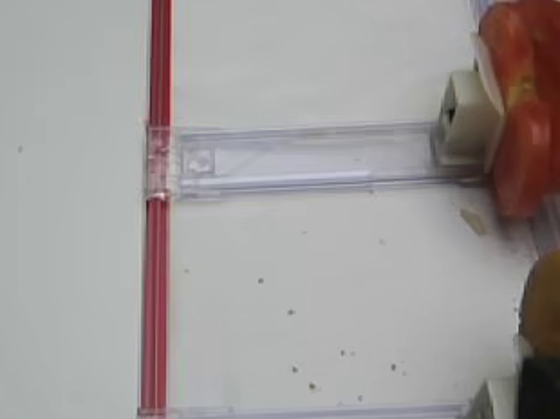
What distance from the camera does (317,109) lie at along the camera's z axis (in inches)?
16.79

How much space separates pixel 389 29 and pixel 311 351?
18.3 cm

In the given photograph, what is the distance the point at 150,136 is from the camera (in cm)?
41.7

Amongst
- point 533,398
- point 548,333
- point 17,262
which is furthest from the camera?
point 17,262

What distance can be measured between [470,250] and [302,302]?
0.076m

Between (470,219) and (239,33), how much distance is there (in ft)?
0.504

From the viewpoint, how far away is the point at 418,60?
1.456 ft

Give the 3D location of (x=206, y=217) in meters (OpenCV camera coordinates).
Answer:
(-0.033, 0.004, 0.392)

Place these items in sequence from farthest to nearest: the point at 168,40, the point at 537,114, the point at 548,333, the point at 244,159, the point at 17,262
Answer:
the point at 168,40, the point at 244,159, the point at 17,262, the point at 537,114, the point at 548,333

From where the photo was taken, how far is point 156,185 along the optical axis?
1.317 ft

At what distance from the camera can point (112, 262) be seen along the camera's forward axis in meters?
0.379

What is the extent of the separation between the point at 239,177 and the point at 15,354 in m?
0.126

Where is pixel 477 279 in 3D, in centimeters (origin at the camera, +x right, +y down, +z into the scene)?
(8.2, 2.9, 37.6)

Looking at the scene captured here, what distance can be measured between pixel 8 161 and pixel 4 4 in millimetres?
106

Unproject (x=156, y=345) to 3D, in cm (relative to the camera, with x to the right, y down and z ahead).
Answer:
(-5.0, 5.6, 35.7)

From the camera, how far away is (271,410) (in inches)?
13.49

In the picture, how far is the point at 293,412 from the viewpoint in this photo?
0.342 m

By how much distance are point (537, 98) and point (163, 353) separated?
18.0 centimetres

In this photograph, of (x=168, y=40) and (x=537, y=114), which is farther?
(x=168, y=40)

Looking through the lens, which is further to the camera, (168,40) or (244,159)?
(168,40)

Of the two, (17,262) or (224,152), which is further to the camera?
(224,152)

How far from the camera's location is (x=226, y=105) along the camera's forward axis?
0.428 m

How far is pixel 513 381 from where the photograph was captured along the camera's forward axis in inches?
11.86
